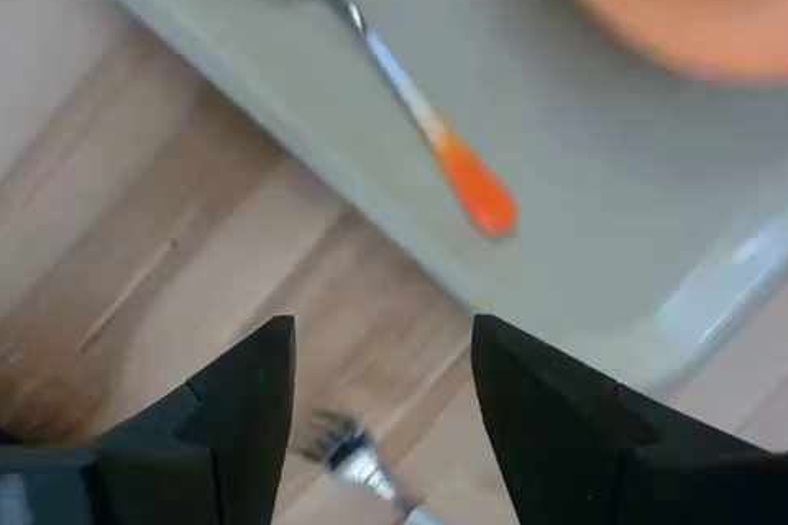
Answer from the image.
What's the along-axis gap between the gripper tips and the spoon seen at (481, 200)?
0.120 meters from the fingertips.
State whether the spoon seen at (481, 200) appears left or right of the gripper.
Right, no doubt.
